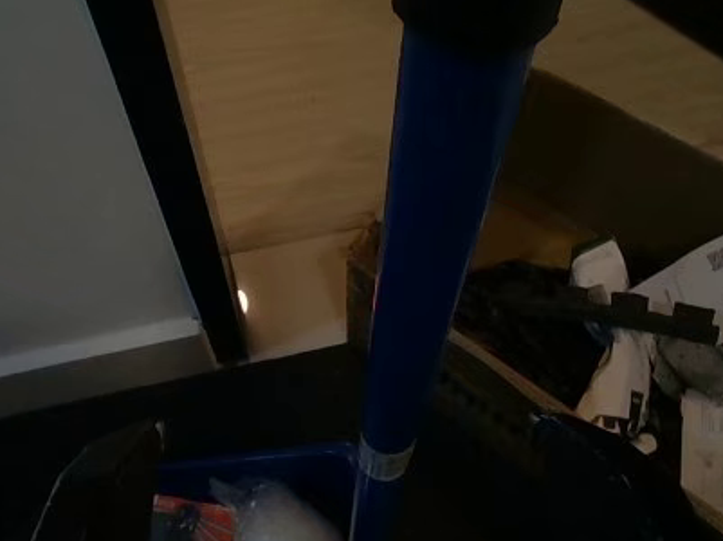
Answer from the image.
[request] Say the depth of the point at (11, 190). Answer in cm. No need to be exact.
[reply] About 46 cm from the camera.
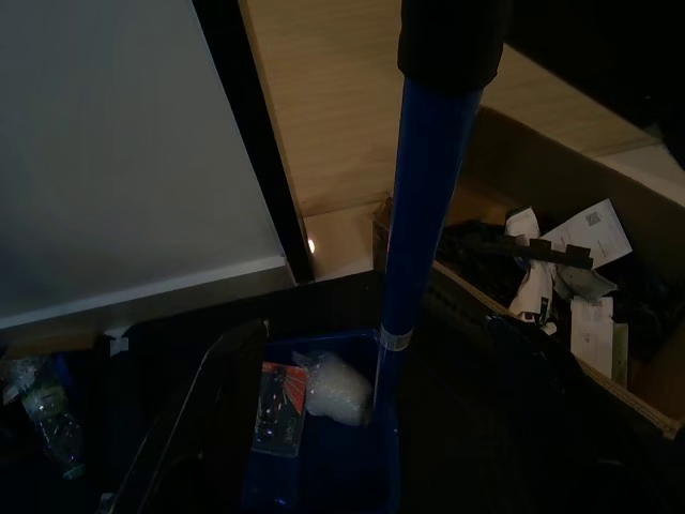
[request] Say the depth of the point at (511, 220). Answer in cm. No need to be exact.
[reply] About 68 cm from the camera.
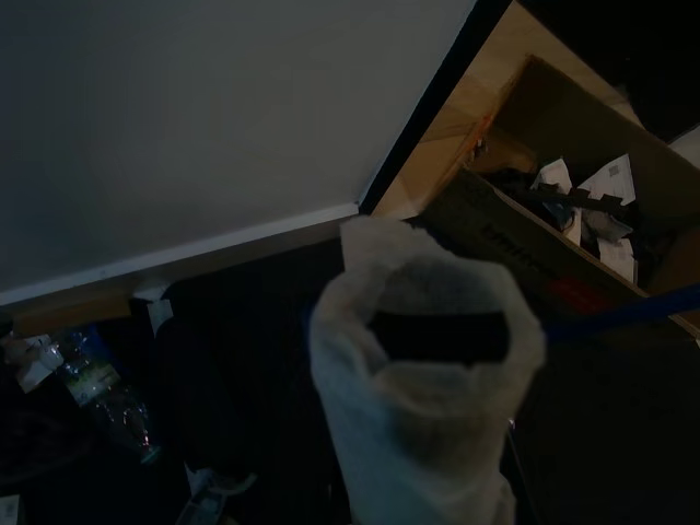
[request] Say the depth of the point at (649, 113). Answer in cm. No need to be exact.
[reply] About 96 cm from the camera.
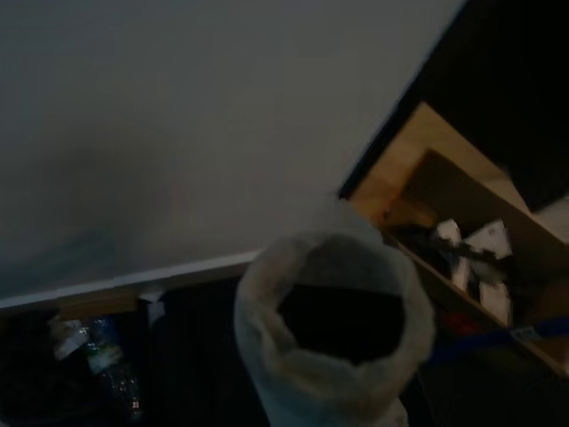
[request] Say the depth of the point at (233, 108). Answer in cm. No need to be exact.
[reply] About 32 cm from the camera.
